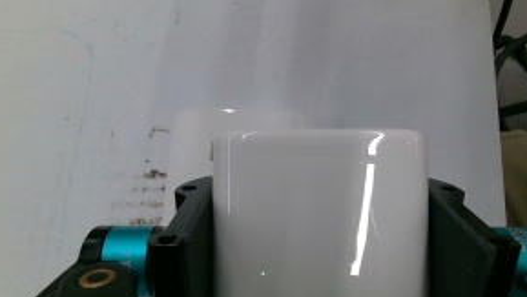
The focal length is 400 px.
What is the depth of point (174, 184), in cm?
27.5
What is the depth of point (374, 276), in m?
0.07
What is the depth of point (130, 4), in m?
0.32
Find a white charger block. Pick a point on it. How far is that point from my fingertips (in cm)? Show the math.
Where the fingertips would meet: at (314, 209), depth ≈ 11.2 cm
White charger block: at (320, 188), depth ≈ 7.5 cm
Forward = object depth - fingertip depth = 7.5 - 11.2 = -3.7 cm
Right of the fingertips ≈ -0.2 cm
Down from the fingertips ≈ -0.5 cm
Distance = sqrt(forward^2 + right^2 + down^2) = sqrt((-3.7)^2 + (-0.2)^2 + (-0.5)^2) = 3.7 cm
